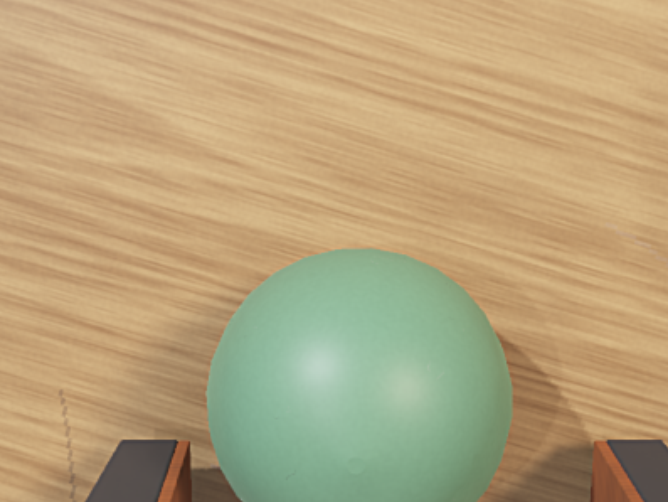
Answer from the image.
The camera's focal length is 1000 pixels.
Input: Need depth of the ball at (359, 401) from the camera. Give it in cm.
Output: 12.0
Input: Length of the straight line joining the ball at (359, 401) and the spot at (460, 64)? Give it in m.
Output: 0.058
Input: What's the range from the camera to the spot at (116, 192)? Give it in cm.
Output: 15.8
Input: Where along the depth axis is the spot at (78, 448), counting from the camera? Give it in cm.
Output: 16.9
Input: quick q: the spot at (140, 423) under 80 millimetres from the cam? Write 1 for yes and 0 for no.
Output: 0
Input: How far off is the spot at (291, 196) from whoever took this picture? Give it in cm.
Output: 15.7
